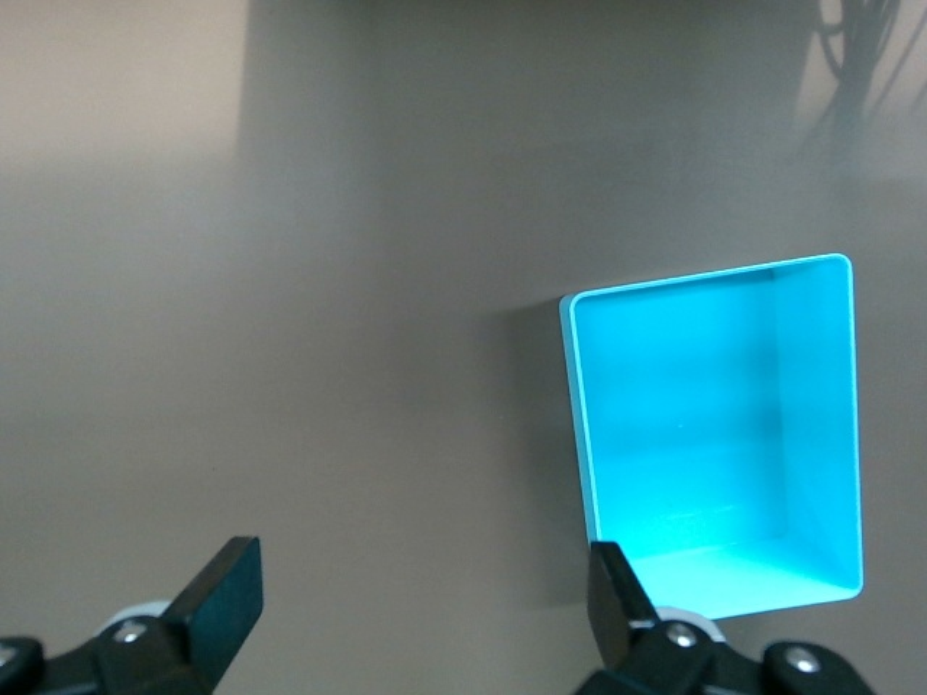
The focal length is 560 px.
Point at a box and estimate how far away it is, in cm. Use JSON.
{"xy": [694, 436], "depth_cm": 56.8}
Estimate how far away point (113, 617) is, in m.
0.573
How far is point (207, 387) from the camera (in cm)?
54.5
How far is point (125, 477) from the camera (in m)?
0.554
